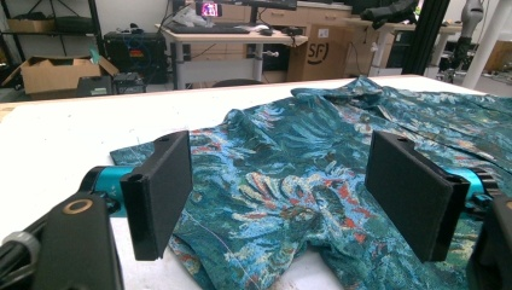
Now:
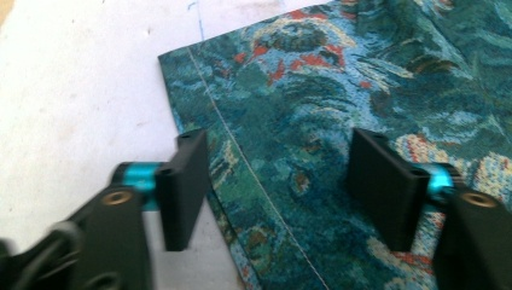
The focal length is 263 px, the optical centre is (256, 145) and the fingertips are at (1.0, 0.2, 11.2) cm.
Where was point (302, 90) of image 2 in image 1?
[198, 160]
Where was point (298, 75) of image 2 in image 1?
[196, 155]
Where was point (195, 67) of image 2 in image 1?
[134, 155]
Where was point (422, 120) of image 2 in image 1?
[259, 167]
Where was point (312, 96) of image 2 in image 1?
[203, 162]
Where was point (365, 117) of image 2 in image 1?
[230, 168]
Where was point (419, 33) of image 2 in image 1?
[256, 134]
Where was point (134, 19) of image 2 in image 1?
[92, 138]
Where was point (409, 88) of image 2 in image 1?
[254, 157]
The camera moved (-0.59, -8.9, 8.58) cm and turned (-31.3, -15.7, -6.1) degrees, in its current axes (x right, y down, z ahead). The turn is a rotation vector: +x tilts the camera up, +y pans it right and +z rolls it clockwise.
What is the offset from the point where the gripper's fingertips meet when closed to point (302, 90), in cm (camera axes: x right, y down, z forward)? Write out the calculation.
Match in image 1: (198, 160)
Lens distortion: small
Without the rotation = (198, 160) rotated by (31.3, 15.7, 6.1) degrees = (277, 3)
Disparity in y = 3 - 90 = -87 px
Pixels from centre = 3 - 145 = -142 px
Depth = (focal length * move down - pixels from centre * move ahead) / disparity = (263 * (-8.9) - (-142) * 8.58) / (-87) = (-2340.7 - (-1218.36)) / (-87) = -1122.34 / (-87) = 12.9 cm
Right of the camera = (x - centre x) * depth / focal length = (302 - 256) * 12.9 / 263 = 2.3 cm
Down from the camera = (y - centre y) * depth / focal length = (90 - 145) * 12.9 / 263 = -2.7 cm
Offset = (right, down, depth) - fingertips = (2.3, -2.7, 12.9) - (1.0, 0.2, 11.2) = (1.3, -2.9, 1.7) cm
Is that point where the fingertips would close? no
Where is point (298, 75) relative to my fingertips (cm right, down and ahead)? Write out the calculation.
Match in image 1: (196, 155)
Lens distortion: small
Without the rotation = (196, 155) rotated by (31.3, 15.7, 6.1) degrees = (275, -4)
Disparity in y = -4 - 75 = -79 px
Pixels from centre = -4 - 145 = -149 px
Depth = (focal length * move down - pixels from centre * move ahead) / disparity = (263 * (-8.9) - (-149) * 8.58) / (-79) = (-2340.7 - (-1278.42)) / (-79) = -1062.28 / (-79) = 13.4 cm
Right of the camera = (x - centre x) * depth / focal length = (298 - 256) * 13.4 / 263 = 2.1 cm
Down from the camera = (y - centre y) * depth / focal length = (75 - 145) * 13.4 / 263 = -3.6 cm
Offset = (right, down, depth) - fingertips = (2.1, -3.6, 13.4) - (1.0, 0.2, 11.2) = (1.1, -3.8, 2.2) cm
Is that point where the fingertips would close? no
